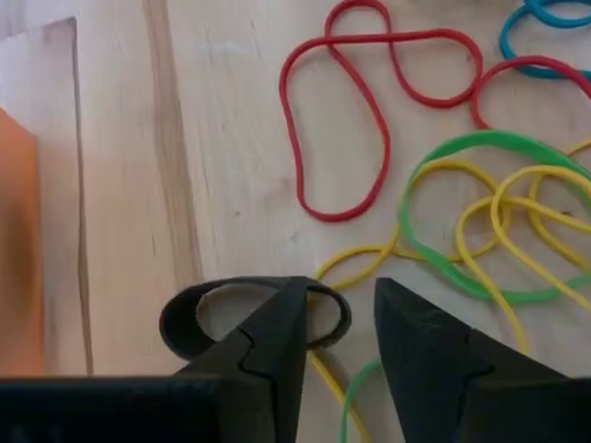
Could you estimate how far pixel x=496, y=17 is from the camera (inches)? 5.7 in
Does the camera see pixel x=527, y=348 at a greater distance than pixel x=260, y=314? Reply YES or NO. YES
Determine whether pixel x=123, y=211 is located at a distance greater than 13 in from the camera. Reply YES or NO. NO
